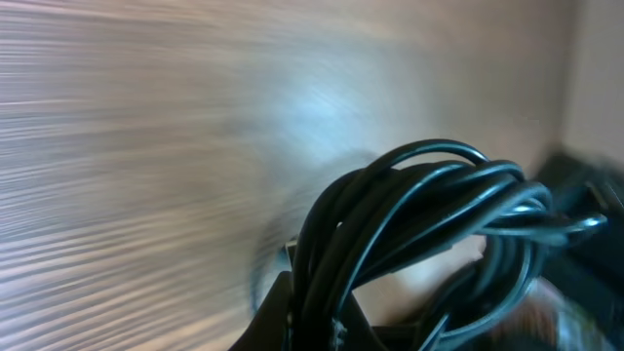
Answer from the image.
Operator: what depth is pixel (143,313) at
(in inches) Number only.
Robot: 8.8
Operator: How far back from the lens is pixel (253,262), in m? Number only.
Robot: 0.272
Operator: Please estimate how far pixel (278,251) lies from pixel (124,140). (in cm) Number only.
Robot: 15.3
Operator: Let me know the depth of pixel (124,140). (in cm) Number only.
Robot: 19.9
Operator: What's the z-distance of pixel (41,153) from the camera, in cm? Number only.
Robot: 17.5
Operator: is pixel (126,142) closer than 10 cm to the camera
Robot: no
